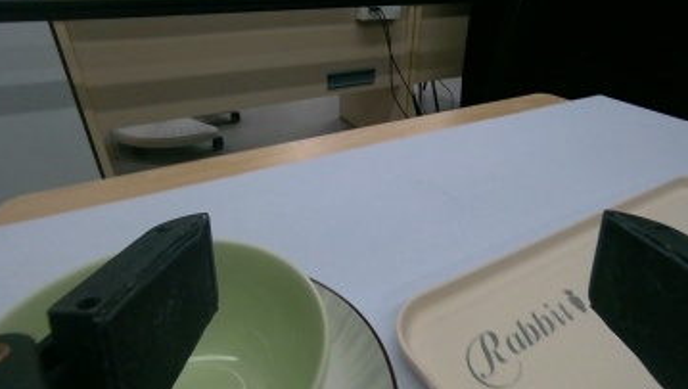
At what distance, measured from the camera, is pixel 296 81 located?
1470mm

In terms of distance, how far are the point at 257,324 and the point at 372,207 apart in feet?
0.59

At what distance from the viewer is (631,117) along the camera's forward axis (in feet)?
1.87

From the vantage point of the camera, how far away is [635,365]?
21.7 cm

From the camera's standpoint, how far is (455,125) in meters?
0.58

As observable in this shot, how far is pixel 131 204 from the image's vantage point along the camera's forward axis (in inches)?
14.13

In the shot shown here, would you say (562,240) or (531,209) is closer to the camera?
(562,240)

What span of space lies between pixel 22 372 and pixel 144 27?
1.31 metres

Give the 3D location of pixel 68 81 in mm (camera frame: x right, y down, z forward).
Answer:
(-720, -295, 1114)

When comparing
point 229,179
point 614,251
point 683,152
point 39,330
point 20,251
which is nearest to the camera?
point 614,251

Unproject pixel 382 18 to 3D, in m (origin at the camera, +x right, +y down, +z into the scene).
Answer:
(0.139, -0.630, 1.497)

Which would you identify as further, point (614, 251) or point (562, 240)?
point (562, 240)

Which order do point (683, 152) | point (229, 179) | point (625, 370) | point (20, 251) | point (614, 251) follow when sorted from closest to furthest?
point (614, 251) → point (625, 370) → point (20, 251) → point (229, 179) → point (683, 152)

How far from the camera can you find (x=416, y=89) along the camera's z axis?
1.75 m

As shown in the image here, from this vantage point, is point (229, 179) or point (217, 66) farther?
point (217, 66)

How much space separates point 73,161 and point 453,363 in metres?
1.30

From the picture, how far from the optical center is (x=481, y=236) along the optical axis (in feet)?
1.06

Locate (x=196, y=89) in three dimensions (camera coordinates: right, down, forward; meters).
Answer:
(-0.457, -0.327, 1.316)

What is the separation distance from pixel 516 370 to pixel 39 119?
1.30 meters

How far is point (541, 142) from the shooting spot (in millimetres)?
489

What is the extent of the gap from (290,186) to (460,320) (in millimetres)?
204

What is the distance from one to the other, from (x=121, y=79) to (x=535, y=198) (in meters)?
1.20

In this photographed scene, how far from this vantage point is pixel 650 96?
100.9 cm
